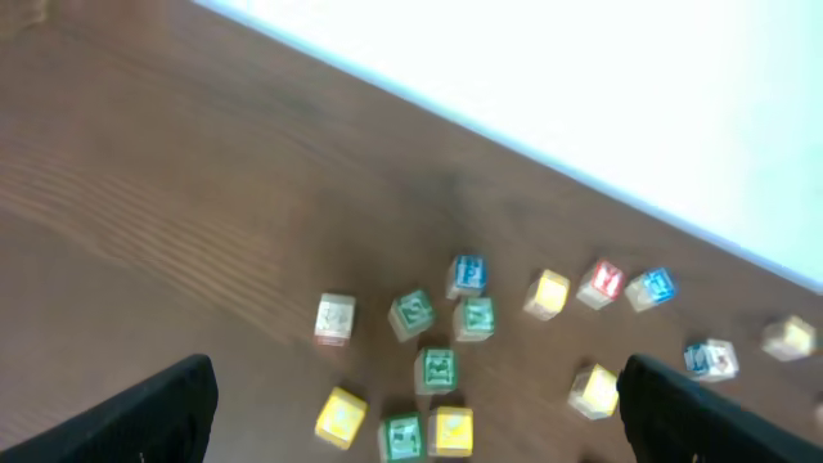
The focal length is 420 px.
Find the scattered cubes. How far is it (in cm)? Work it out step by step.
Location: (437, 368)
Opposite edges: (435, 347), (435, 394)
Span in the image = 394 - 347 = 47 px
Real span ≈ 3.9 cm
Depth = focal length * real span / span in the image = 420 * 3.9 / 47 = 34.9 cm
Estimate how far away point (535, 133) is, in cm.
53.7
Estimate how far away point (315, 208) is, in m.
0.447
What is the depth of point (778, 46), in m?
0.374
